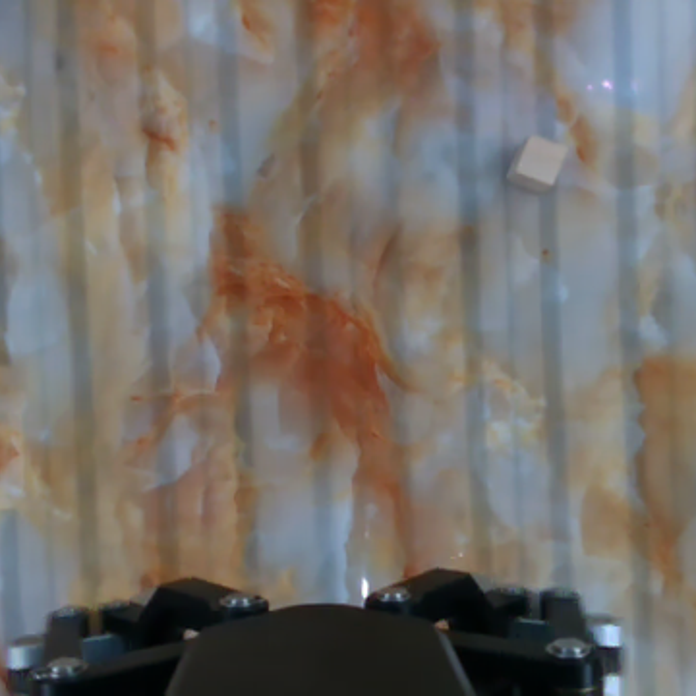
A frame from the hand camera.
What would you say the width of the small block at pixel [536, 167] is? (in inches) Round it.
About 1 in.
Need depth of the small block at pixel [536, 167] from the camera. (in inches) Round it.
Roughly 17 in.
